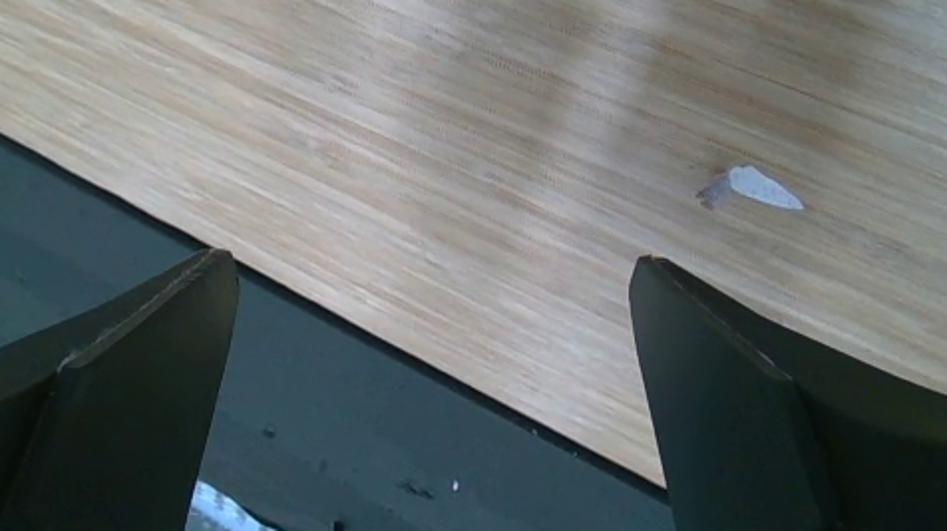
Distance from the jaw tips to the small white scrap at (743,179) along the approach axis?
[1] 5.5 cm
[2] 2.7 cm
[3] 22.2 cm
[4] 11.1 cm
2
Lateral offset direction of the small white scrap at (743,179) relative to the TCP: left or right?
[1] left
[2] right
2
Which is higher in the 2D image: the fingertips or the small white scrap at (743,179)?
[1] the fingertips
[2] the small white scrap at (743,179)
2
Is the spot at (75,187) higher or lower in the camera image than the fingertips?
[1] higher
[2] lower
1
